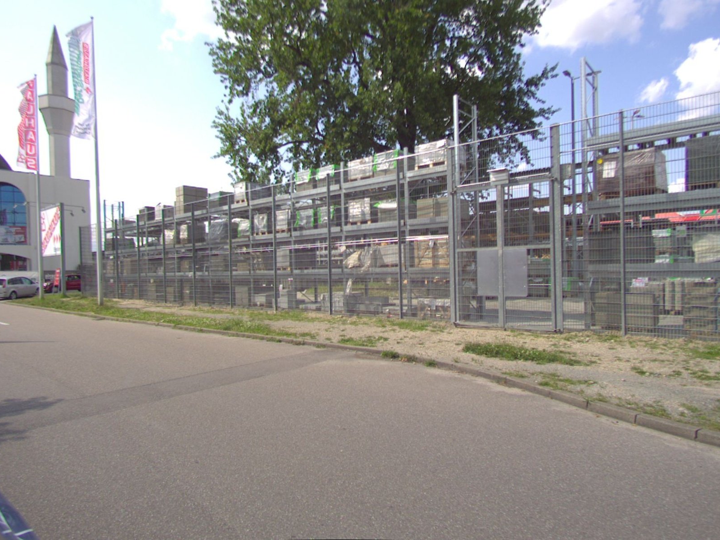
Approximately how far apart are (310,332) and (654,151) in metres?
7.60

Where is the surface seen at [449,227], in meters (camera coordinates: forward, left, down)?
(10.65, -2.11, -0.97)

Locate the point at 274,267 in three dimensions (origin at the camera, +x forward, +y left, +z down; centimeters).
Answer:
(1525, 294, -9)

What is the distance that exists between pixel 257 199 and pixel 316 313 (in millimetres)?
5038

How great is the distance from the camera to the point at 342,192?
14.5 metres

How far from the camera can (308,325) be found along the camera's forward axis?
36.9 feet

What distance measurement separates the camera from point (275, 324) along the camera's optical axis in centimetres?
1148

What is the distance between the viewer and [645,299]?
346 inches

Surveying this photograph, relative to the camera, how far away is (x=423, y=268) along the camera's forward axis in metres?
11.5

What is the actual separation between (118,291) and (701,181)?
77.4ft

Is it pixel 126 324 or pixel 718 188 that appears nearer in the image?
pixel 718 188

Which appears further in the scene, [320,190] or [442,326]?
[320,190]

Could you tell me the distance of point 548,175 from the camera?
364 inches

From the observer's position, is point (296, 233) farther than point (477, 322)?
Yes

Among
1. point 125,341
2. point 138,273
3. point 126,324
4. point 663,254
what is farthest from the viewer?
point 138,273

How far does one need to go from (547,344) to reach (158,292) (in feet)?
56.5

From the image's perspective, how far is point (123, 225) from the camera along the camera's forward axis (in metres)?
22.0

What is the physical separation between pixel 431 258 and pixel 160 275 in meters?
13.4

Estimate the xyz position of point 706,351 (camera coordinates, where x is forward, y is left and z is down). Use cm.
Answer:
(693, -519, 119)

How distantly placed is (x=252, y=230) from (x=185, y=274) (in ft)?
14.1

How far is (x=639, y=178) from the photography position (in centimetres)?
876

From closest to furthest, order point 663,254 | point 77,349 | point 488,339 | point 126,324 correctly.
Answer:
point 488,339 → point 663,254 → point 77,349 → point 126,324

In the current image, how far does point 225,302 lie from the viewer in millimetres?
17464
